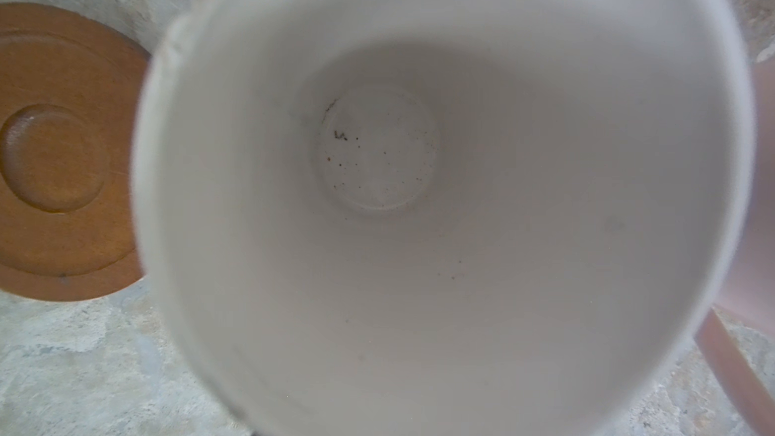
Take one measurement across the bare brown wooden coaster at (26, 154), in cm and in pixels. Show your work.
Actual size ≈ 11.0 cm
Edge pixels: (23, 296), (31, 4)
Size in pixels = sqrt((31 - 23)^2 + (296 - 4)^2) = 292 px
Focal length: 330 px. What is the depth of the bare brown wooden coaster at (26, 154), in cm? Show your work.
Distance = focal length * actual size / size in pixels = 330 * 11.0 / 292 = 12.4 cm
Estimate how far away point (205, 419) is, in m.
0.167
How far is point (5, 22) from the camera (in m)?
0.123
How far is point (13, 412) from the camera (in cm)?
15.6
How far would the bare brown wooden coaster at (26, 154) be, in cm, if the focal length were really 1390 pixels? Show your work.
Distance = focal length * actual size / size in pixels = 1390 * 11.0 / 292 = 52.4 cm
